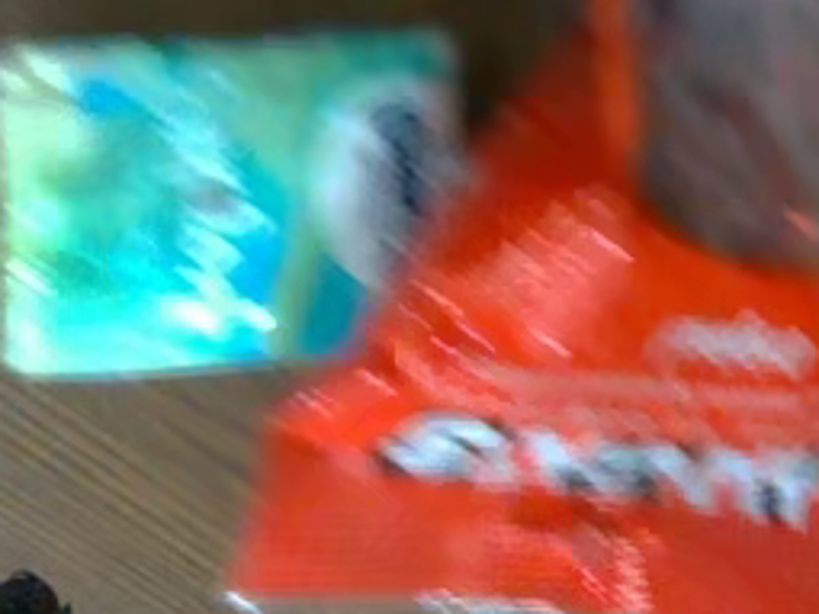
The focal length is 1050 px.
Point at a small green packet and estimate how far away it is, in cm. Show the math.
Location: (226, 168)
Edges: (217, 42), (223, 367)
Size in pixels = √((223 - 217)² + (367 - 42)²) = 325 px
Real size ≈ 5.3 cm
Distance from the camera = focal length · real size / size in pixels = 1050 · 5.3 / 325 = 17.1 cm
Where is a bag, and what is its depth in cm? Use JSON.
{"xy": [560, 458], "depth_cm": 16.0}
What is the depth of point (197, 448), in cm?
19.5
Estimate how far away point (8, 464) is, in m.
0.190
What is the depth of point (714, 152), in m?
0.155
